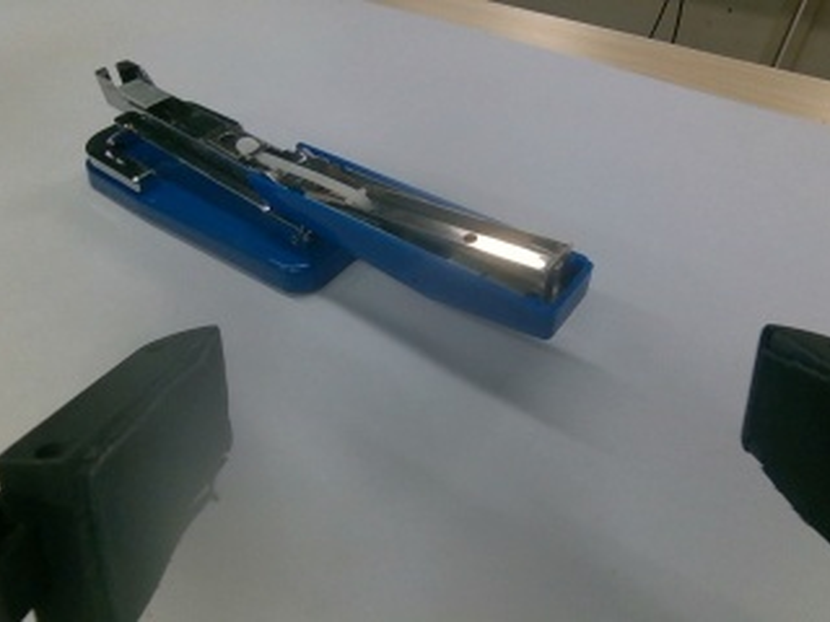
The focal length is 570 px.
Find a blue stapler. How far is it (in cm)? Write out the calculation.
Pixel: (291, 213)
Endpoints: (296, 290), (349, 161)
Apparent size = √((349 - 296)² + (290 - 161)²) = 139 px
Real size ≈ 4.6 cm
Distance = focal length × real size / apparent size = 570 × 4.6 / 139 = 18.9 cm
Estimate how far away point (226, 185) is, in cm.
19.9
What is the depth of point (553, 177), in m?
0.235
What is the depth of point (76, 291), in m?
0.195
